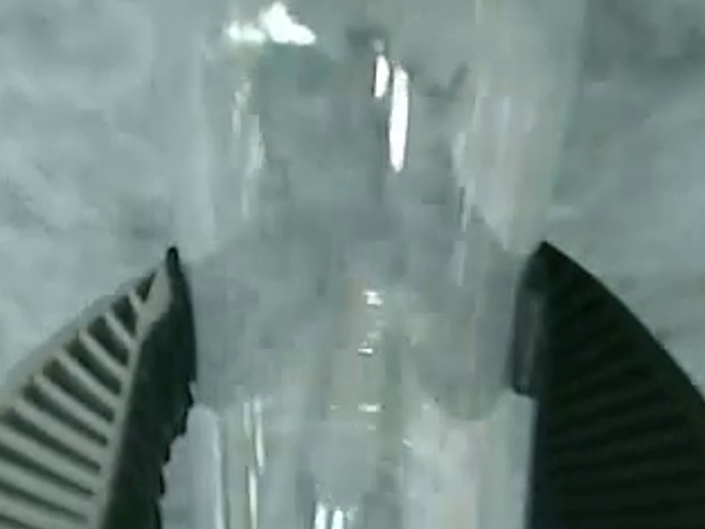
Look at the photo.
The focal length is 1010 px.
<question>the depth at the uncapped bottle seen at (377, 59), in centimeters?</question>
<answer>11.5 cm</answer>
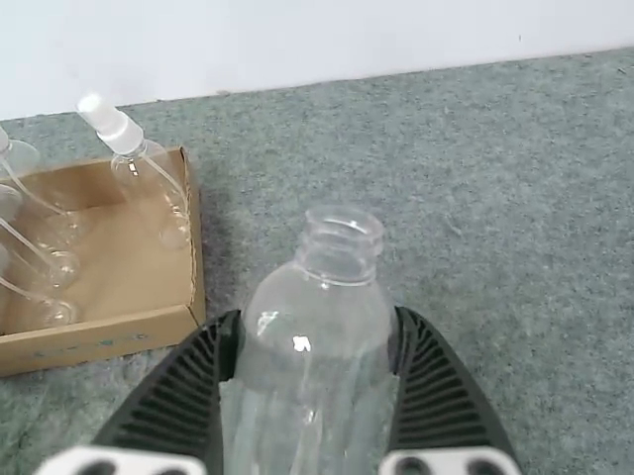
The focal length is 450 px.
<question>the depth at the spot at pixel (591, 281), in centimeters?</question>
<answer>34.7 cm</answer>
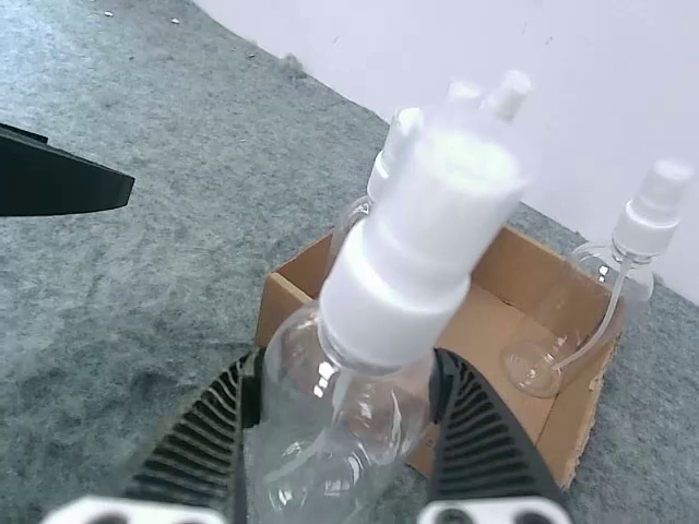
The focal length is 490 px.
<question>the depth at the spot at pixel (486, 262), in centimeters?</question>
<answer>33.6 cm</answer>
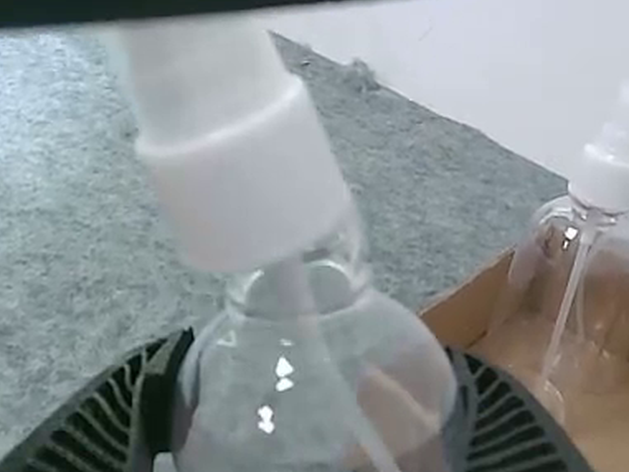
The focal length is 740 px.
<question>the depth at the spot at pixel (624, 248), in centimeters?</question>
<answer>27.0 cm</answer>
